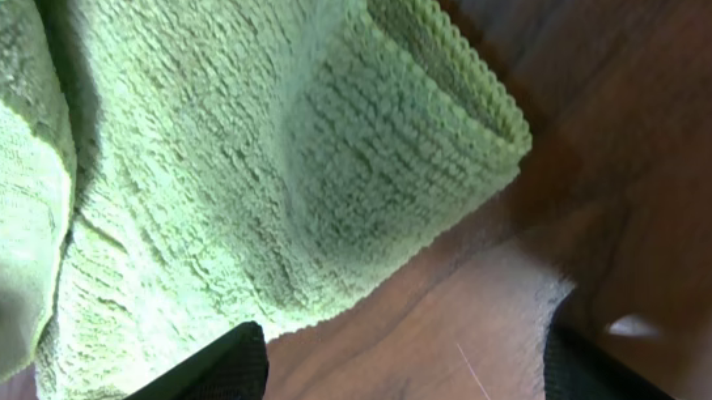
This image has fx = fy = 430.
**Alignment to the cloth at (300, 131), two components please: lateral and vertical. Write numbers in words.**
left two centimetres, up five centimetres

